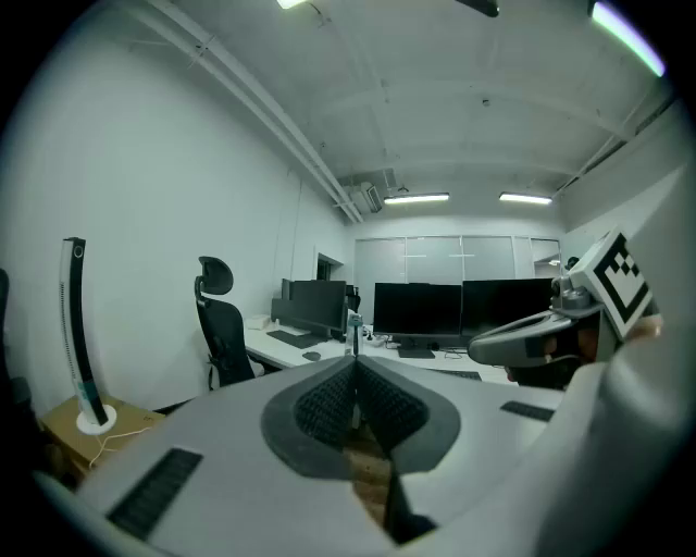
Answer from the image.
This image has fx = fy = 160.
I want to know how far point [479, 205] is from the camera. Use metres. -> 2.953
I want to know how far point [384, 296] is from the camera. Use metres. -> 1.001
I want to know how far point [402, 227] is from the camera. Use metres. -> 3.606
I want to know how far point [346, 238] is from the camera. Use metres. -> 4.102
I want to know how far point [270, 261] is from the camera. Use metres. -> 1.878
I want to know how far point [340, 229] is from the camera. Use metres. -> 3.913
